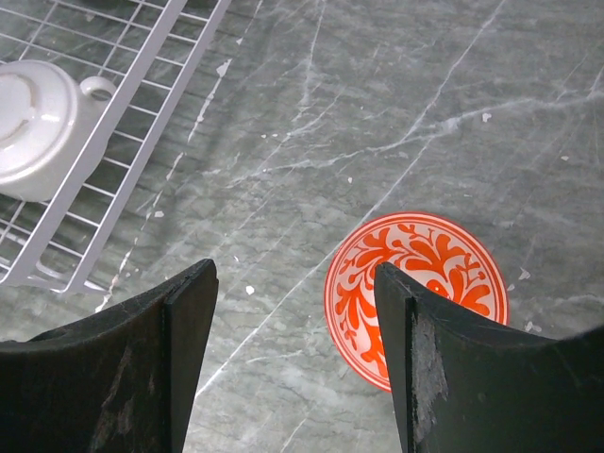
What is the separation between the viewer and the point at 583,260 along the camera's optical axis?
30.2cm

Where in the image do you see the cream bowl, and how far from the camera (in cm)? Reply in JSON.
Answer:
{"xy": [38, 123], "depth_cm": 26.4}

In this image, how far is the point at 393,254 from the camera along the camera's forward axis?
275 millimetres

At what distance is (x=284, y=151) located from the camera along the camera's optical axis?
1.145ft

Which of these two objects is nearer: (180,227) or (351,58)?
(180,227)

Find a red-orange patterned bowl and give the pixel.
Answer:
[425,283]

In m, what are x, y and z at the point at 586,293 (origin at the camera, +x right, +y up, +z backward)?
(0.223, -0.056, -0.295)

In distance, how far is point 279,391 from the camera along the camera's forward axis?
292 millimetres

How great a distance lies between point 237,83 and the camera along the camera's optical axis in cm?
37.4

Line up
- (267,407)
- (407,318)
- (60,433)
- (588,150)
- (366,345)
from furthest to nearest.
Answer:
1. (588,150)
2. (267,407)
3. (366,345)
4. (407,318)
5. (60,433)

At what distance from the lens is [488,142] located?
1.104 feet

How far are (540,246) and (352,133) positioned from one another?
0.621 feet

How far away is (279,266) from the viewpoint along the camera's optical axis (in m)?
0.319

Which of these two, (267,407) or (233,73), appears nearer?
(267,407)

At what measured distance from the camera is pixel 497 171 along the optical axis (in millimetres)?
328

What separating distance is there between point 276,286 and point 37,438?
259 mm

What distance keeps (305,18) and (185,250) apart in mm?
270

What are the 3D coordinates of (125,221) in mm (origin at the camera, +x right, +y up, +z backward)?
(-170, 2, -342)

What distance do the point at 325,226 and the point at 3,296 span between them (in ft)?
0.972
